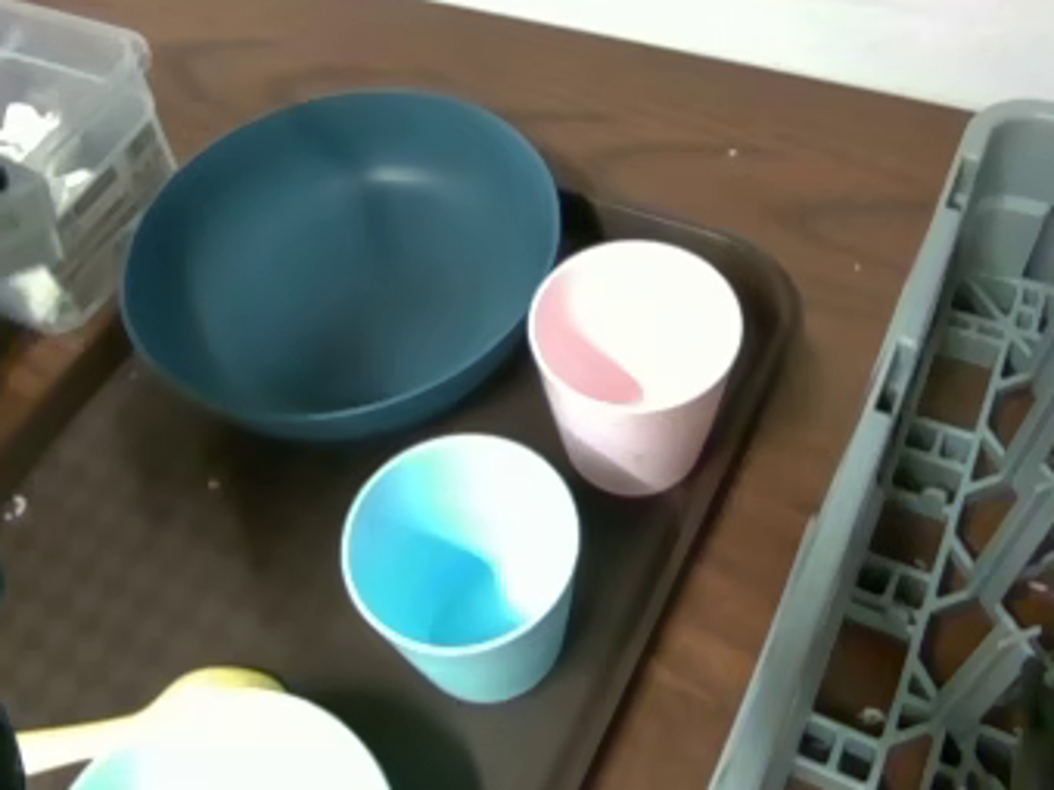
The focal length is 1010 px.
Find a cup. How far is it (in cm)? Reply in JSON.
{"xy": [461, 536], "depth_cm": 36.7}
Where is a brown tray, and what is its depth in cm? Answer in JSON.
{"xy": [166, 536], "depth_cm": 43.2}
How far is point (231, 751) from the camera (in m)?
0.342
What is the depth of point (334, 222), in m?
0.520
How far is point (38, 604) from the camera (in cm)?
42.0
